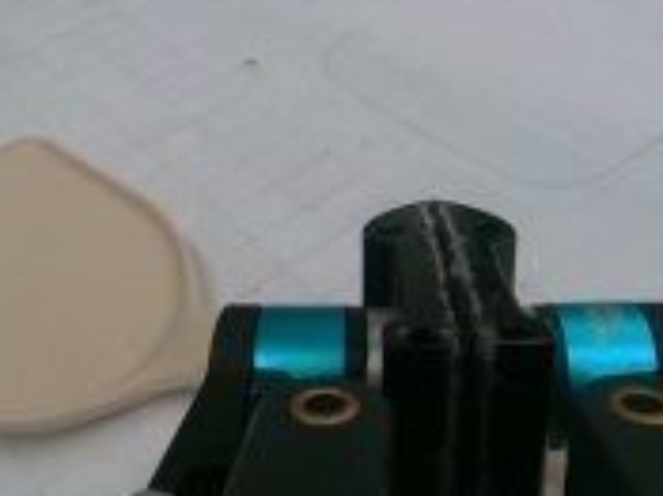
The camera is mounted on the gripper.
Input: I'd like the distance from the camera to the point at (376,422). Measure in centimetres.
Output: Its depth is about 6 centimetres.
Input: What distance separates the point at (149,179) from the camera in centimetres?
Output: Roughly 31 centimetres.
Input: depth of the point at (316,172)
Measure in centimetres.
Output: Around 30 centimetres.
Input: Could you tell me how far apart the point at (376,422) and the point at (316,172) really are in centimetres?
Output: I'd say 24 centimetres.
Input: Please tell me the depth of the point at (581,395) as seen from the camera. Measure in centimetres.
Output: The point at (581,395) sits about 7 centimetres away.
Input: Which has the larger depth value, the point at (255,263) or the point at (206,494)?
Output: The point at (255,263) lies farther out.
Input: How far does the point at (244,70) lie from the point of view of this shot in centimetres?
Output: I'd estimate 36 centimetres.
